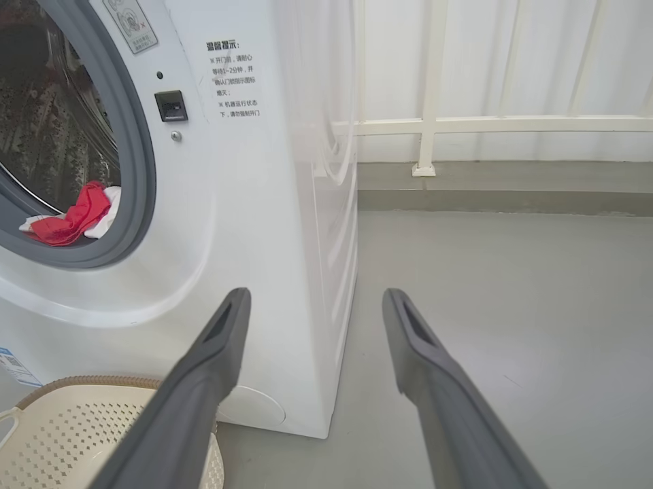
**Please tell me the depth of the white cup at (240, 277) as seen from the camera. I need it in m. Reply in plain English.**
I can't find the white cup in this picture.

